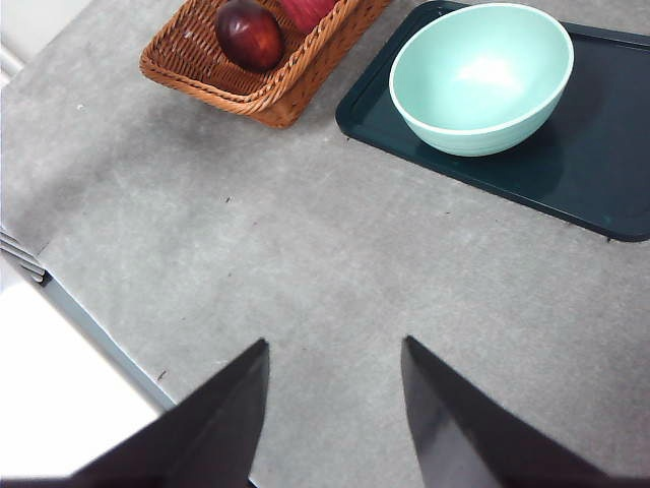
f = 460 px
In a horizontally flipped print of this photo, which half, right or left, should you tell a friend to check for the smooth mint-green bowl at (x=477, y=76)? -> left
After a vertical cut through the gripper's center, which piece, right or left, should I keep to hold on to the plum? -> left
To get the plum farther from the gripper, should someone slide it right or left in the camera image? -> left
To group a napkin with the flat dark tray at (x=598, y=172), which side of the photo, right or left, should it be placed on? -> right
